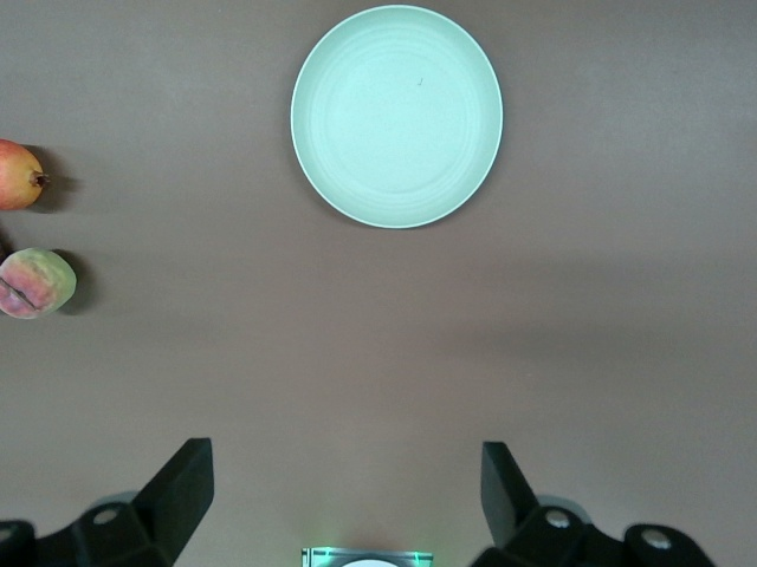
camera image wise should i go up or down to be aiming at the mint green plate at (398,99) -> up
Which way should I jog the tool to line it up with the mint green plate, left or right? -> right
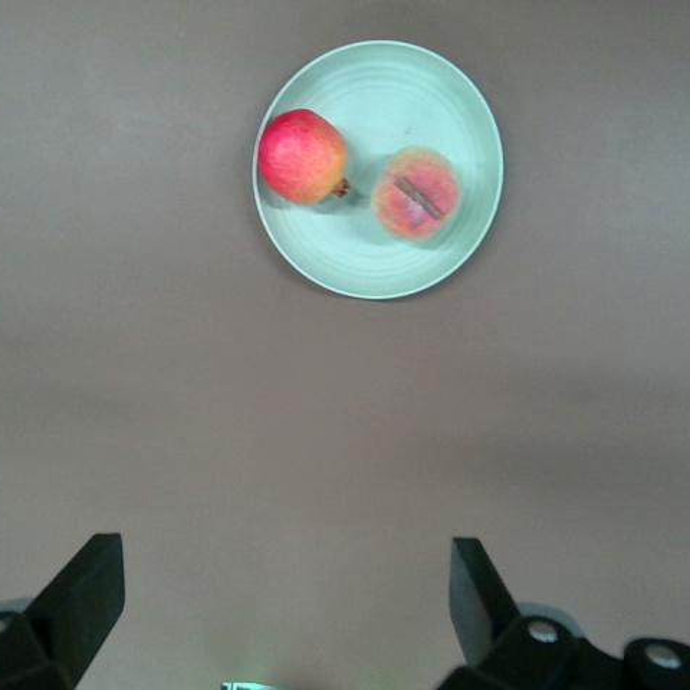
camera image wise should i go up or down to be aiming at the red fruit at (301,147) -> up
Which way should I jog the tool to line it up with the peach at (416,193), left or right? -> right
